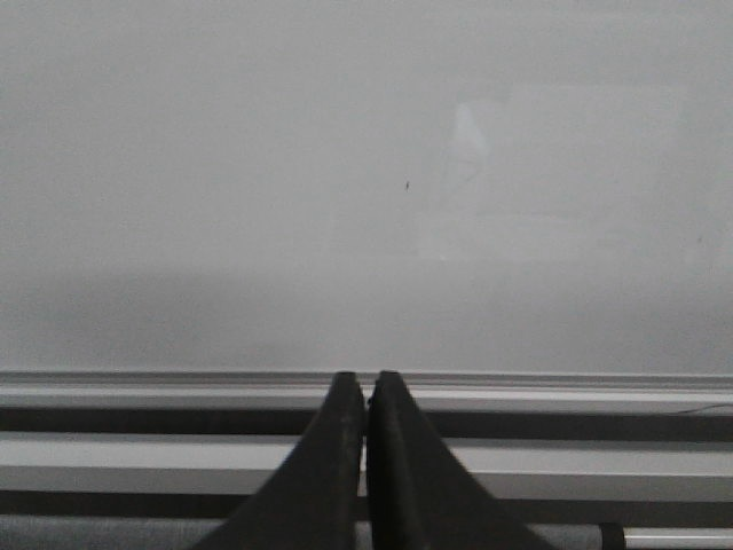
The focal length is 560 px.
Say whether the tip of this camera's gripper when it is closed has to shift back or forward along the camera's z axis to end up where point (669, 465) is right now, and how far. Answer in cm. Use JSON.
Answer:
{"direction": "forward", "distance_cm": 13.1}

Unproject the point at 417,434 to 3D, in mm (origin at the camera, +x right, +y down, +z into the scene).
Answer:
(8, 28, 88)

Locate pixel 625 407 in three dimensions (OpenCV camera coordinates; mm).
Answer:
(103, 62, 227)

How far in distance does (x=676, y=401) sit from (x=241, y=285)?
0.604ft

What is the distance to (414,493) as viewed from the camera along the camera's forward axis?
7.2cm

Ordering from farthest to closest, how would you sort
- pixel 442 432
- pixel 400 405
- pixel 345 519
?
1. pixel 442 432
2. pixel 400 405
3. pixel 345 519

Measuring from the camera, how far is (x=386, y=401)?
9.7 centimetres

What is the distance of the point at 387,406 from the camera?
0.315 ft

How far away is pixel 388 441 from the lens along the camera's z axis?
86mm

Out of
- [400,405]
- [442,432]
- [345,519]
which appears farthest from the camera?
[442,432]

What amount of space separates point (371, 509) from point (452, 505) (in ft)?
0.127

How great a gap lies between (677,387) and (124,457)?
239 mm

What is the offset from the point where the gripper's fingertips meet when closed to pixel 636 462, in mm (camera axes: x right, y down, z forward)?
(117, 58, 131)

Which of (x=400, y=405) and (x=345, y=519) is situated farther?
(x=400, y=405)

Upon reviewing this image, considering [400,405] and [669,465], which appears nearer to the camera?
[400,405]

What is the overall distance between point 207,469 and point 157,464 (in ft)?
0.078

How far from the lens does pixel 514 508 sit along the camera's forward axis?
25.9cm

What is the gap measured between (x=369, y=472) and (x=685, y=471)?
205mm

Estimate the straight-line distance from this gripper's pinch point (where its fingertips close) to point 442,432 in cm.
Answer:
13.8

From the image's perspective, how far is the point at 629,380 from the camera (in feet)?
0.742

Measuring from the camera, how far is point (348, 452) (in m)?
0.083

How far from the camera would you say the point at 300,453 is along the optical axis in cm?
8.3

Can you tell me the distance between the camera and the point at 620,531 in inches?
10.60

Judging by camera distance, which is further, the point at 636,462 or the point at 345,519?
the point at 636,462

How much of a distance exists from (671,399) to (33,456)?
276mm

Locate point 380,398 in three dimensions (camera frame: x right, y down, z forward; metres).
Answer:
(0.002, 0.026, 0.100)
